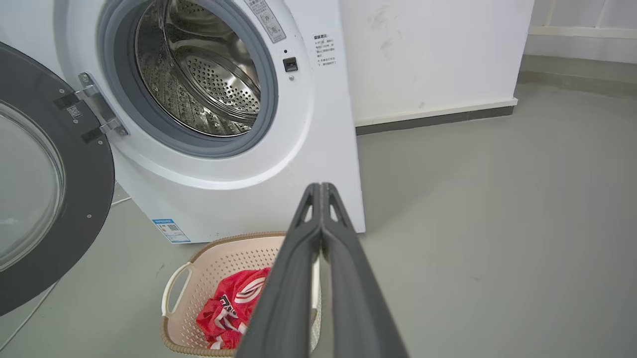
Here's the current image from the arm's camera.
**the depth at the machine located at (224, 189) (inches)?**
23.6 inches

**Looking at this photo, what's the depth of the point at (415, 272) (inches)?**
23.2 inches

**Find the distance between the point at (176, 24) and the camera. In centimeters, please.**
72.9 centimeters

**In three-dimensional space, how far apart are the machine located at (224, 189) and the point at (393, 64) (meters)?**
0.771 meters

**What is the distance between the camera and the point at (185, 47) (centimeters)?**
76.5 centimeters

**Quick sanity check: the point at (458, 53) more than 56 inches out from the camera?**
no

